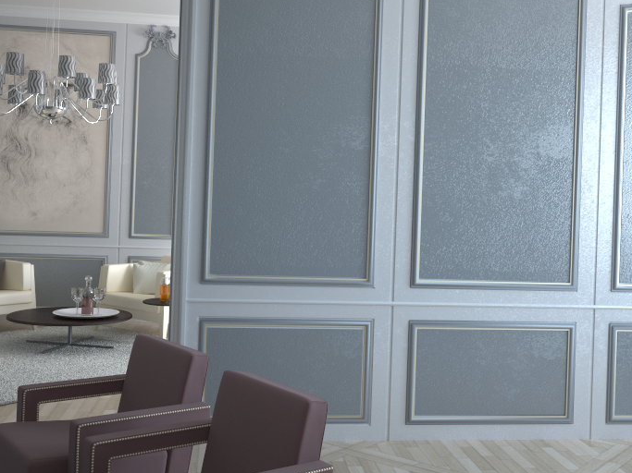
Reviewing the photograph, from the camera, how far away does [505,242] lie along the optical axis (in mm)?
4018

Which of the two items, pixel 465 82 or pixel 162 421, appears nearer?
pixel 162 421

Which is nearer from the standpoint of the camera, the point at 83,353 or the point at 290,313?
the point at 290,313

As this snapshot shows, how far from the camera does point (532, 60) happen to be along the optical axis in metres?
3.99

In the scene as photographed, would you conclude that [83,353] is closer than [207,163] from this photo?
No

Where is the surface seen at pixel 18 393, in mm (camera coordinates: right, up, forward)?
(-1032, -543, 2914)

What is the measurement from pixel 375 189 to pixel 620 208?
1.25 meters

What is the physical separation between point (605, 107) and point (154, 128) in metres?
4.42

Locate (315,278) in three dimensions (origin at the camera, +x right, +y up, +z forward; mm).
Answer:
(-4, -199, 3915)

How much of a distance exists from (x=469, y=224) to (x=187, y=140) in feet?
4.64

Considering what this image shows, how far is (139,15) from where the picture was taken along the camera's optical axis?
7239 millimetres

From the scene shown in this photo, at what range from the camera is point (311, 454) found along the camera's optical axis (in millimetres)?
2187

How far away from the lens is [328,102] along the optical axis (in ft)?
12.7

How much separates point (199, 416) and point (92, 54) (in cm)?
531

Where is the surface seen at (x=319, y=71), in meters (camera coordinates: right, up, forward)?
(0.02, 0.79, 3.87)

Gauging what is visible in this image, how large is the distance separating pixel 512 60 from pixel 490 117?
305 mm

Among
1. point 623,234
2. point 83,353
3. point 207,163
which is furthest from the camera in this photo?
point 83,353

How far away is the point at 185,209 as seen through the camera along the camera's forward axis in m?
3.84

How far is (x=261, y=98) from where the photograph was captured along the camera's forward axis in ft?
12.6

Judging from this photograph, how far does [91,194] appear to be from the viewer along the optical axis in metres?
7.34

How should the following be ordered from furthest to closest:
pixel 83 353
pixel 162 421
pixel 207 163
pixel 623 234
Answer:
1. pixel 83 353
2. pixel 623 234
3. pixel 207 163
4. pixel 162 421

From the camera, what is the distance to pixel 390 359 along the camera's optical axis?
3.99m

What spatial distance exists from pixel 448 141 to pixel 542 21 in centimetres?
77
